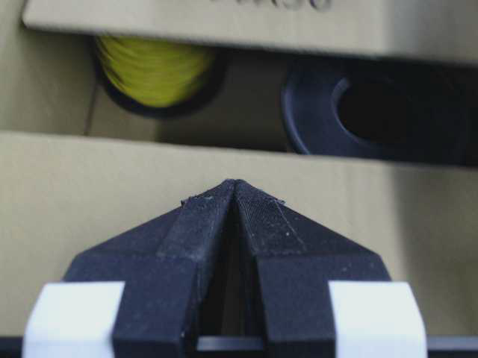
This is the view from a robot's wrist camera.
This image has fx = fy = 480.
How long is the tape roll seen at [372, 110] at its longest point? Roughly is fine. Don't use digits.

seven centimetres

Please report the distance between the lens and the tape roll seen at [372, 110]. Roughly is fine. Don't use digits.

twenty centimetres

